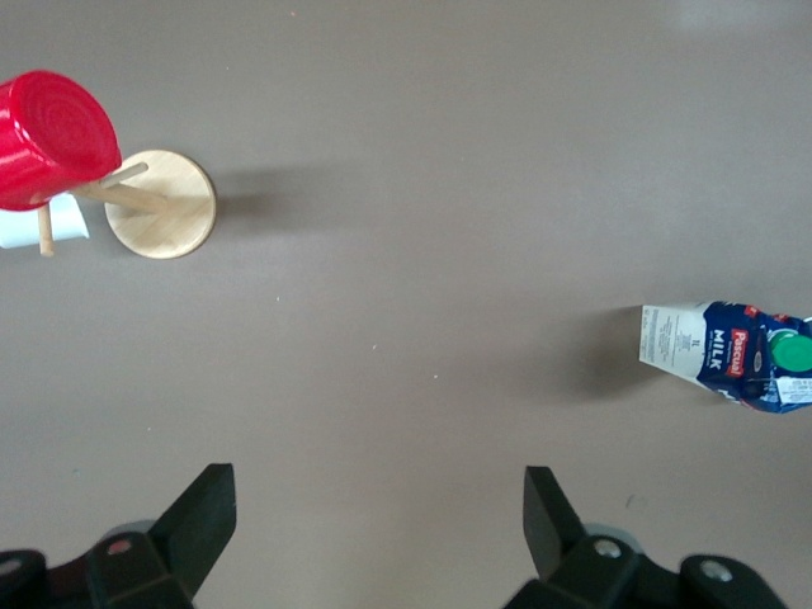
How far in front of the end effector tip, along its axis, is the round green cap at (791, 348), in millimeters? 257 millimeters
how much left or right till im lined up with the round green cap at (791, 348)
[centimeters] Right: 33.8 centimeters
